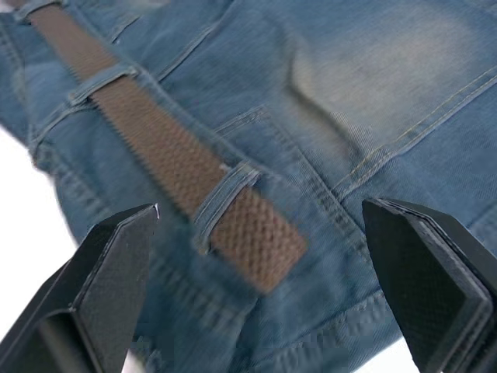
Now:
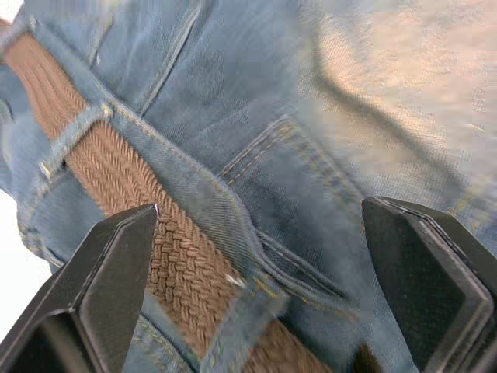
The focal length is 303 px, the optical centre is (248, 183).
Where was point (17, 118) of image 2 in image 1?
[44, 61]
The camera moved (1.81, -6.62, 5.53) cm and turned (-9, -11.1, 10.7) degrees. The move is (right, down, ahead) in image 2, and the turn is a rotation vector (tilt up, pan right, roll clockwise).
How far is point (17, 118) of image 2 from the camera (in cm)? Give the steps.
Same point in image 1: (44, 61)
Lens distortion: small
Corrected for the turn = (44, 61) rotated by (9, 11.1, -10.7) degrees = (89, 54)
Parallax in x = 89 − 17 = 72 px
Pixels from centre = 89 − 248 = -159 px
Depth = (focal length × move right − pixels from centre × move ahead) ÷ parallax = (303 × 1.81 − (-159) × 5.53) ÷ 72 = (548.43 − (-879.27)) ÷ 72 = 1427.7 ÷ 72 = 19.8 cm
